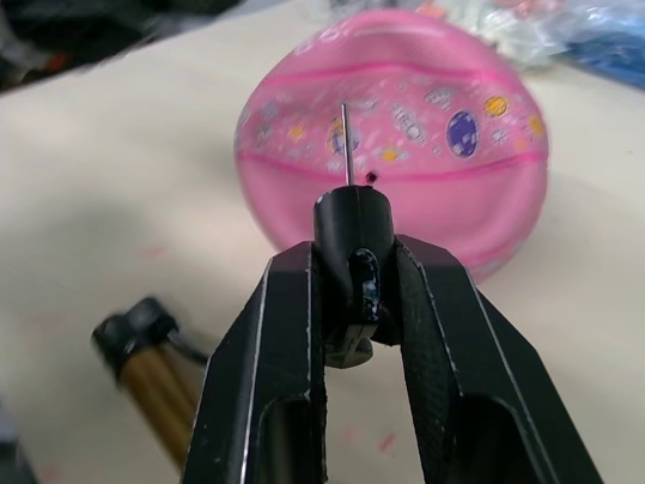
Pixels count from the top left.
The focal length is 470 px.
Let me check the distance from the black fitting near (x=346, y=246) to the spot at pixel (x=423, y=174). (in mm) Roughly is fine. Answer in JSON. -> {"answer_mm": 161}
What's the depth to the spot at pixel (x=643, y=66)? (in mm) Roughly is fine. Answer in JSON. -> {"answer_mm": 490}
Pick the farther one: the black fitting near (x=346, y=246) or the ball near (x=427, y=144). Answer in JSON. -> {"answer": "ball"}
Let me know the depth of the spot at pixel (x=423, y=174). (in mm) Roughly is fine. Answer in JSON. -> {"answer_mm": 240}
From the camera's point of view, is the spot at pixel (x=358, y=18) or the spot at pixel (x=418, y=241) farther away? Answer in JSON. -> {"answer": "spot at pixel (x=358, y=18)"}
distance camera the spot at pixel (x=488, y=325)
(in mm) Roughly is fine. Answer in JSON. -> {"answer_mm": 68}
Out of the spot at pixel (x=300, y=273) and the spot at pixel (x=147, y=246), which is closer in? Answer in JSON. -> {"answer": "spot at pixel (x=300, y=273)"}
Using depth, how far is the spot at pixel (x=418, y=241) from the ball near (x=427, y=144)? (in mm) Roughly is fine. Answer in JSON. -> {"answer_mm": 158}
